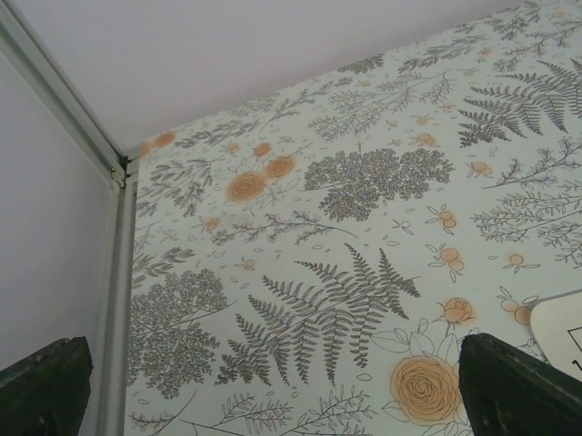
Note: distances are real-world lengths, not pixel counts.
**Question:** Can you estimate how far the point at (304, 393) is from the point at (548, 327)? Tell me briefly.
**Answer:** Around 0.156 meters, point to point.

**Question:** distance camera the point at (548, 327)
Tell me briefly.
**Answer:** Depth: 0.249 meters.

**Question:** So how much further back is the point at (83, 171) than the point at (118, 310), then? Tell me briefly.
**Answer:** It's 0.109 meters farther away.

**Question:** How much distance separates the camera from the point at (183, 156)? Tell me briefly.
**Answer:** That's 0.453 meters.

